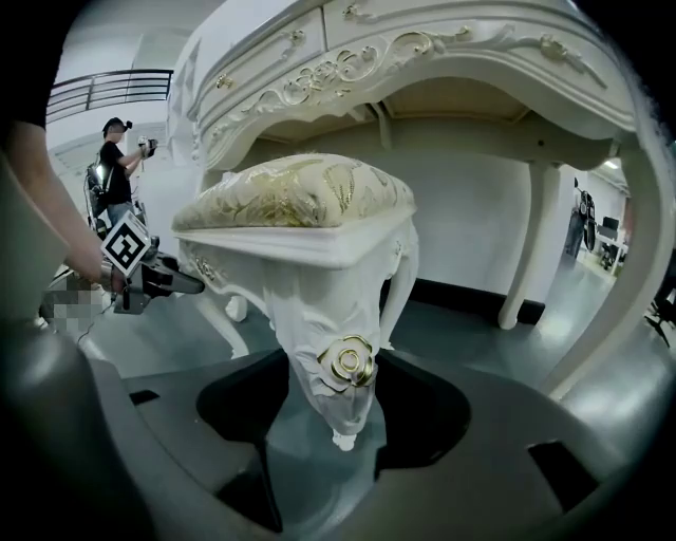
Depth of the surface at (462, 169) from the viewer?
Answer: about 13.6 inches
Camera distance of the surface at (450, 250)?
Answer: about 18.6 inches
By how much does the camera's distance to the surface at (236, 315) exceed its distance to the surface at (413, 172)?
Answer: about 5.1 inches
